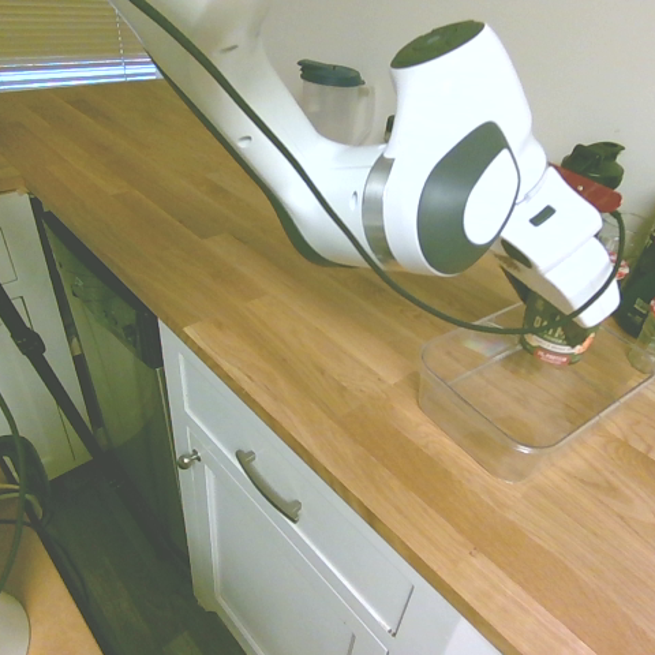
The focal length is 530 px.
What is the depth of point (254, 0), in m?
0.241
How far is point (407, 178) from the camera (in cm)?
34.6
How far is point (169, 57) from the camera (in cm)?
28.4
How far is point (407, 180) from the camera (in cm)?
34.5
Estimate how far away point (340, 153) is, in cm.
41.3
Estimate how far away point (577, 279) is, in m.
0.422
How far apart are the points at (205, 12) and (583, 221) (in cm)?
30.6
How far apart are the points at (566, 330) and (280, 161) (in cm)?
33.9
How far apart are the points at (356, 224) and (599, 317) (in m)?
0.226
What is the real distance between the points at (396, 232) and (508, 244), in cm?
12.4
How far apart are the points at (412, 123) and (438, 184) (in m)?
0.051
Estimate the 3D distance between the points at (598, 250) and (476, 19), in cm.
19.3
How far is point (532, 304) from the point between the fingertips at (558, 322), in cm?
3.5
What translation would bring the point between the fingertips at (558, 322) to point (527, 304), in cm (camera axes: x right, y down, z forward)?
-2.9, -2.0, 1.6
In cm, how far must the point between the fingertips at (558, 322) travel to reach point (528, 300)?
4.0
